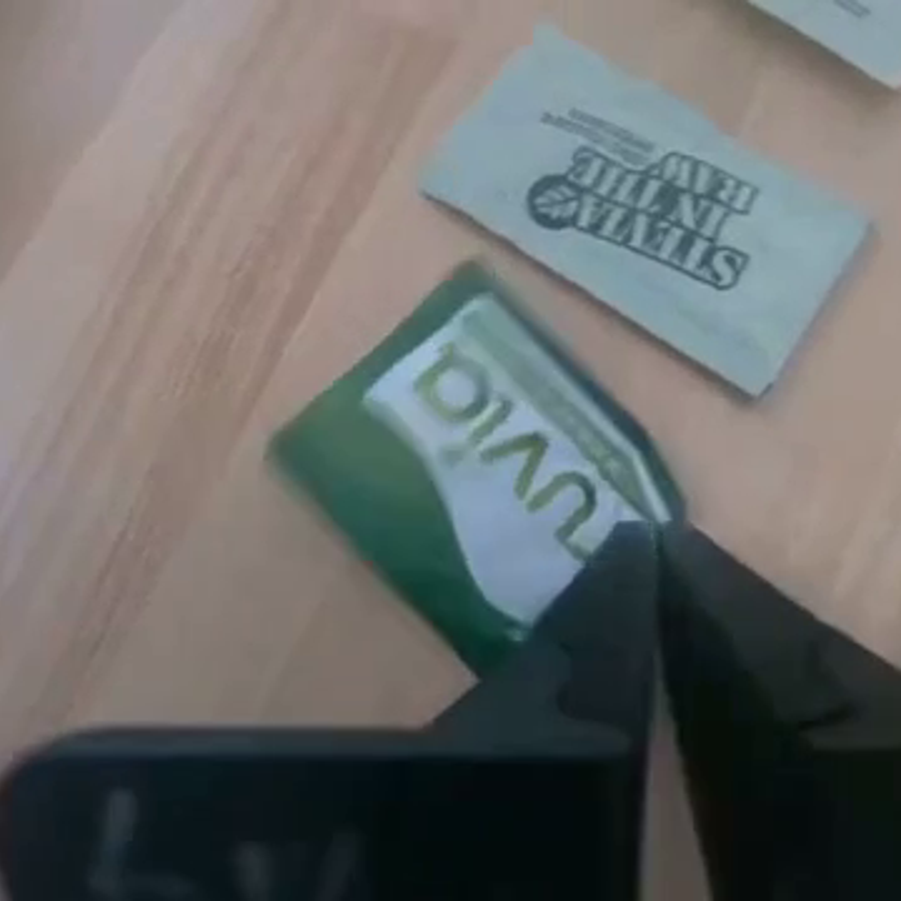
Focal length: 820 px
Moving from the green Truvia sachet located at 474,476 to the pale Stevia sachet located at 646,206, does the horizontal pixel coordinate increase?
=> yes
If the green Truvia sachet located at 474,476 and the pale Stevia sachet located at 646,206 were packed in a box in reverse order from how the photo shows them, which side would the pale Stevia sachet located at 646,206 be on, left or right?
=> left
